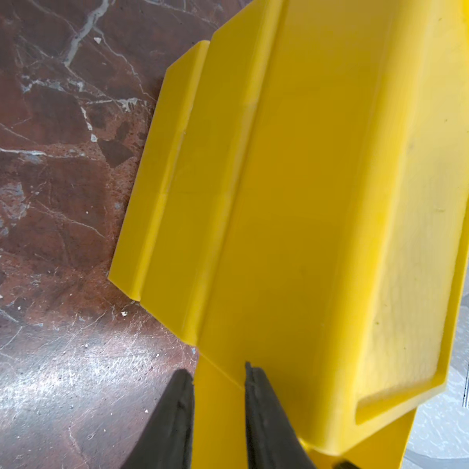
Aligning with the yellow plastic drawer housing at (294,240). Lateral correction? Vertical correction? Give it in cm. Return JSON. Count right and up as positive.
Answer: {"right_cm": 2.9, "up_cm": 4.0}
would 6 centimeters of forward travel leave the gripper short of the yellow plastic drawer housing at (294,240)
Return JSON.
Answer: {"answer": false}
